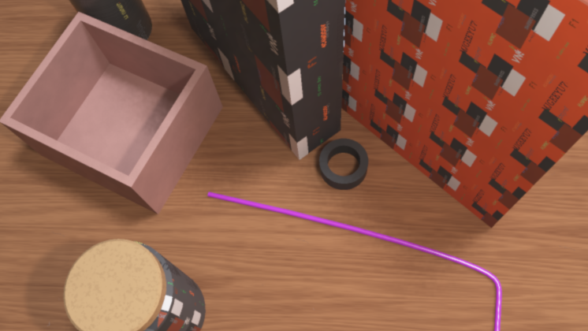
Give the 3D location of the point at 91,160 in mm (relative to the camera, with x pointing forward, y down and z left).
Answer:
(503, -5, 179)

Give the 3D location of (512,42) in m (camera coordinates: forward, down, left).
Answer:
(0.332, -0.071, -0.125)

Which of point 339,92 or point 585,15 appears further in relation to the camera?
point 339,92

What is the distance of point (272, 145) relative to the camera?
58.9 centimetres

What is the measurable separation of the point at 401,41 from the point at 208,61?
27.5cm

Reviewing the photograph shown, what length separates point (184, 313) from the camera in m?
0.455

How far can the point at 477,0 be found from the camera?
1.075ft

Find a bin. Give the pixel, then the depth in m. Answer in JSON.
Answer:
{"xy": [117, 110], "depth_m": 0.611}

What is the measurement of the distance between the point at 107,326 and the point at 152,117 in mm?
270

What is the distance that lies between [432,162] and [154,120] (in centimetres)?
28.8

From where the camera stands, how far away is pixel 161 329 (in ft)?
1.372

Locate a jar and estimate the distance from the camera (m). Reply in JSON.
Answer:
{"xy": [133, 299], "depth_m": 0.396}

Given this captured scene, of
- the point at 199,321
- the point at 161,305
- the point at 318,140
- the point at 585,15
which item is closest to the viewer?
the point at 585,15

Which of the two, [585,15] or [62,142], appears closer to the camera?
[585,15]

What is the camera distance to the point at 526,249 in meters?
0.535

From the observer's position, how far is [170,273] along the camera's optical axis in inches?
16.58

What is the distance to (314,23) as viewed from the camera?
39.1 centimetres

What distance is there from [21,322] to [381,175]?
1.227 ft

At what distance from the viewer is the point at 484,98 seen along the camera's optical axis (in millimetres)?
394
